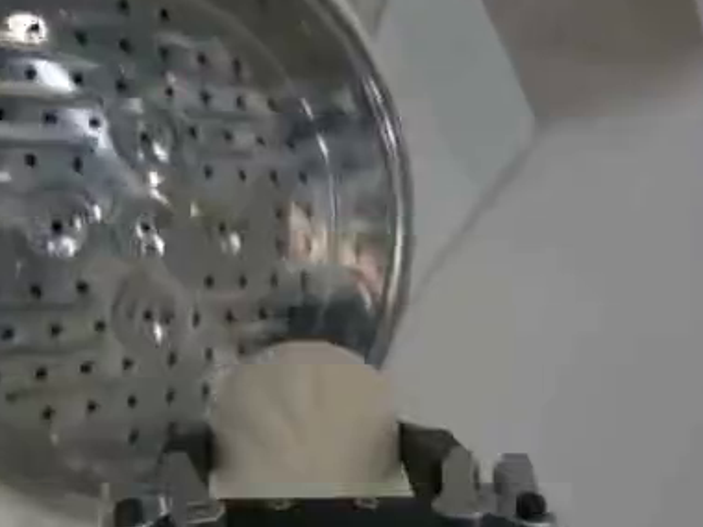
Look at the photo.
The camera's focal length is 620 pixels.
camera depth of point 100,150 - 32.8 centimetres
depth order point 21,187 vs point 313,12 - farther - Point 313,12
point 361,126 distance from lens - 38.9 centimetres
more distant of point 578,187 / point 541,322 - Point 578,187
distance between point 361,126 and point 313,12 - 7.4 centimetres
